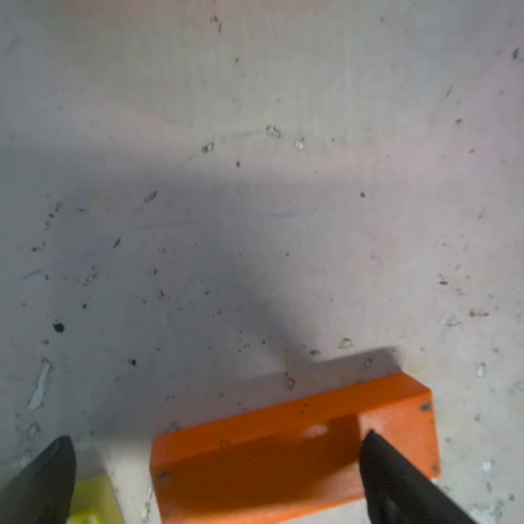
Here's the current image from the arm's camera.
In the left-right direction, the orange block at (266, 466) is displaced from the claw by 15 millimetres to the right.
